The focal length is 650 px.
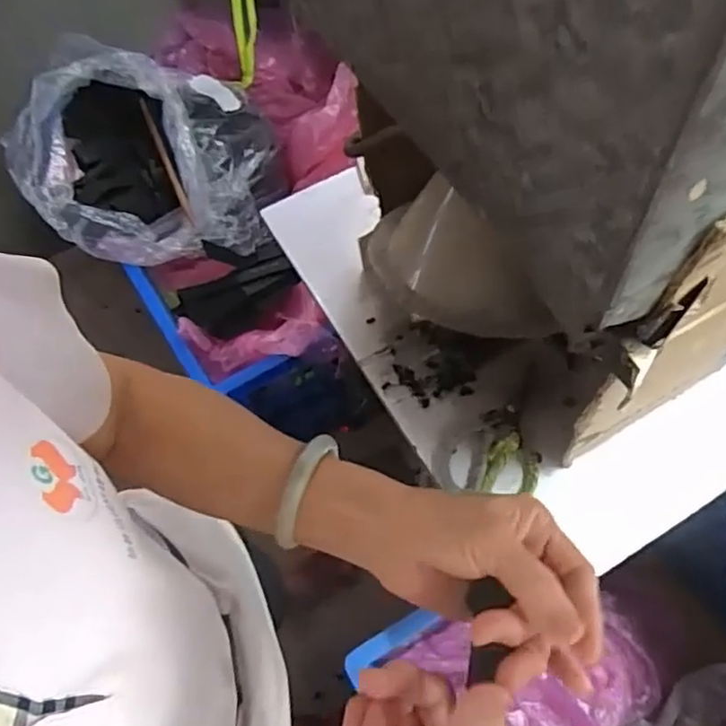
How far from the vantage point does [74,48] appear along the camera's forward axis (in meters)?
1.17

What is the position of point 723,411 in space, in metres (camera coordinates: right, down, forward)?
(0.404, 0.054, 0.727)

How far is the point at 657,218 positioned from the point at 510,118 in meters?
0.09

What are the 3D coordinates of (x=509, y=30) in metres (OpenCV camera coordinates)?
(0.064, -0.146, 0.285)

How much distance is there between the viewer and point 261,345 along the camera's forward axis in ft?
3.60

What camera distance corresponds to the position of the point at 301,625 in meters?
1.25

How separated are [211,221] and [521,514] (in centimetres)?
96.4

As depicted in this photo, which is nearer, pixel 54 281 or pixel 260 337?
pixel 54 281

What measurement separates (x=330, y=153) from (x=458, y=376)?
615 millimetres

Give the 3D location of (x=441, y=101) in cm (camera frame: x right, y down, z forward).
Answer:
(4.6, -15.5, 38.7)

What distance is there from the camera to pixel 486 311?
0.57m

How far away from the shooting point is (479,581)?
0.33m

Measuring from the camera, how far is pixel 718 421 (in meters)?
0.72

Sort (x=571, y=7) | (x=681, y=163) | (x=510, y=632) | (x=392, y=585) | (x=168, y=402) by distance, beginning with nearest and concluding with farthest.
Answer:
(x=571, y=7) < (x=681, y=163) < (x=510, y=632) < (x=392, y=585) < (x=168, y=402)

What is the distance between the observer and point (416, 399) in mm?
756

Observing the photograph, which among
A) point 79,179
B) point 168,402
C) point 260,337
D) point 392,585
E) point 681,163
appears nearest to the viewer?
point 681,163

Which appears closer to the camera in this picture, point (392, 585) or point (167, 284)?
point (392, 585)

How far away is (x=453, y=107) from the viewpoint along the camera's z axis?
1.227 feet

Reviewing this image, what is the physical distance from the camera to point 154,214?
1.20m

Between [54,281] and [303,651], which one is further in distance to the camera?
[303,651]

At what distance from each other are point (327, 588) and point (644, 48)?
1.22 m

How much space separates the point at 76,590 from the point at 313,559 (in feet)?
3.59

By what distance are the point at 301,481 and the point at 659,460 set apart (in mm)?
505
